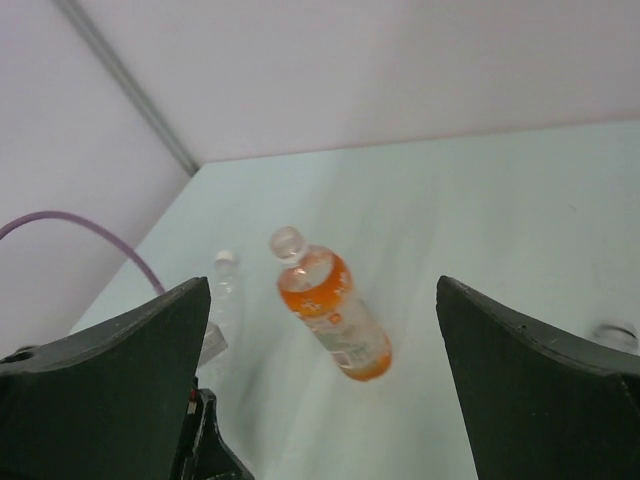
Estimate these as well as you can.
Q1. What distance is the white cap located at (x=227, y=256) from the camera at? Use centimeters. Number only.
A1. 65.5

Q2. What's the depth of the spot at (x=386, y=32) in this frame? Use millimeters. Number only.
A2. 586

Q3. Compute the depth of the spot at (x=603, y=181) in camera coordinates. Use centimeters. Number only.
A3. 50.2

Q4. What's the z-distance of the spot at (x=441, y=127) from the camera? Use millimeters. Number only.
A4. 679

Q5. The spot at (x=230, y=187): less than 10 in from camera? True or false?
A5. false

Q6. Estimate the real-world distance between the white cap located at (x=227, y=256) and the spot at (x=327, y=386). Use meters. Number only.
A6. 0.296

